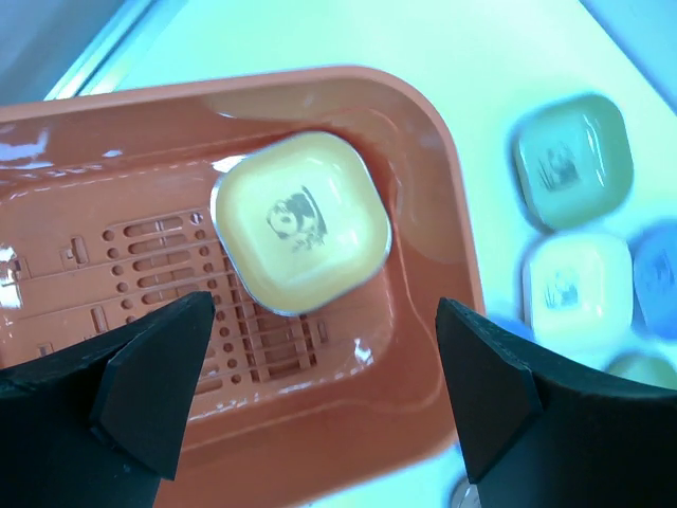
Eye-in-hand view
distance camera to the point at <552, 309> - 50.3cm
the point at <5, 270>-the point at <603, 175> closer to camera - the point at <5, 270>
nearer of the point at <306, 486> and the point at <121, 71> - the point at <306, 486>
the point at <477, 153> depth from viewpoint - 46.3cm
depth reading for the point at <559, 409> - 6.6cm
